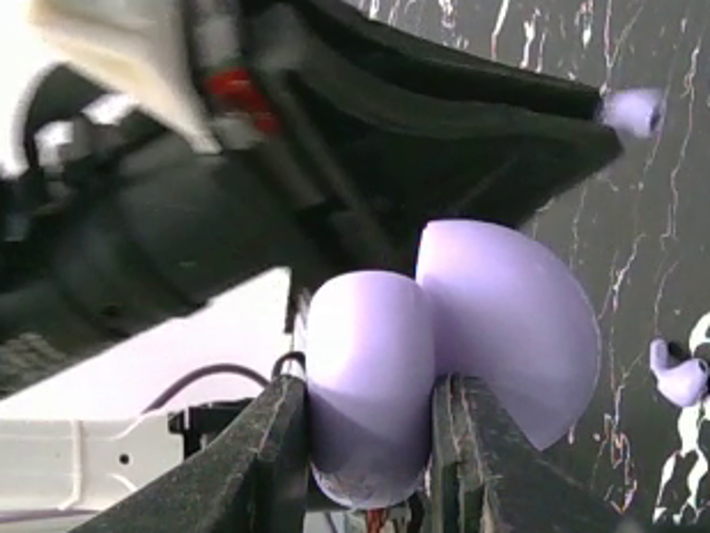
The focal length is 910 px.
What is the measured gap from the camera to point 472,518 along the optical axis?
93mm

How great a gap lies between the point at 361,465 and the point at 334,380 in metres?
0.014

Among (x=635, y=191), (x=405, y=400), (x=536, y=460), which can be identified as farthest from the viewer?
(x=635, y=191)

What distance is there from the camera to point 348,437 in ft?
0.442

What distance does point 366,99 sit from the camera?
0.228 meters

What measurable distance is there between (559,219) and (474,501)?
0.313 meters

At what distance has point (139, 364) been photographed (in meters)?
0.914

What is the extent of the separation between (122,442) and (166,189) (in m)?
0.359

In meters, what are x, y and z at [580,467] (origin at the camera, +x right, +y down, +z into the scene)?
(0.093, 0.083, 0.365)

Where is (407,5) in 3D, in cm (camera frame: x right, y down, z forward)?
(3.7, -17.6, 61.5)

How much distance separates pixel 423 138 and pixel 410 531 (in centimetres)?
38.2

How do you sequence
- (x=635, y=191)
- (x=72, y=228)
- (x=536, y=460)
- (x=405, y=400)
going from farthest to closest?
(x=635, y=191) → (x=72, y=228) → (x=405, y=400) → (x=536, y=460)

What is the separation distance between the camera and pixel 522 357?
146mm

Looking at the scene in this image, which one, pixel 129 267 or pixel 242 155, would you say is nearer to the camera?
pixel 242 155

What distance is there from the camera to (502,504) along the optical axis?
3.42 inches

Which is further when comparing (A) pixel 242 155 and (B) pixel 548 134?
(B) pixel 548 134

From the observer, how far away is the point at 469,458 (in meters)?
0.102

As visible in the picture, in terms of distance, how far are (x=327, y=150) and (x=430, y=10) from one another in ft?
1.201

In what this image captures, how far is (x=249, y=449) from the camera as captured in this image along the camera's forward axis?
0.344ft

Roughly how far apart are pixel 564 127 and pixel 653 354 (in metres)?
0.093

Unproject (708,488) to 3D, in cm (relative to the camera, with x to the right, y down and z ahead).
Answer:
(11.5, 7.2, 28.4)

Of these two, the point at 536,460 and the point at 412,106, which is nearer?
the point at 536,460

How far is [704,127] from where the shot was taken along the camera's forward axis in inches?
11.62
